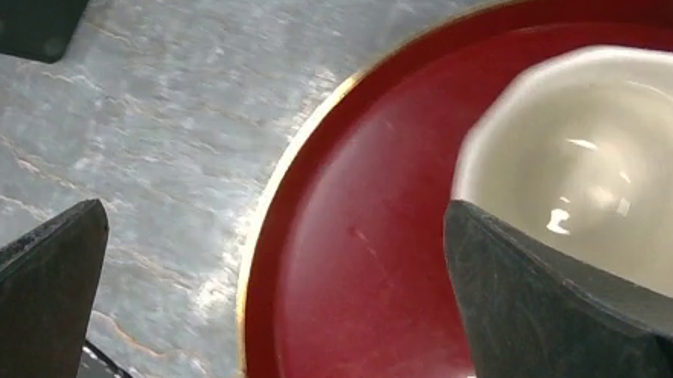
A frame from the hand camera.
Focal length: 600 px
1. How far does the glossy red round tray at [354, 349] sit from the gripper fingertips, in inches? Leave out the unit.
6.5
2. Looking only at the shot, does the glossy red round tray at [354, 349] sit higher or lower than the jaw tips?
lower
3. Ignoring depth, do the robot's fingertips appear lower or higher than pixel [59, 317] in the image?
higher
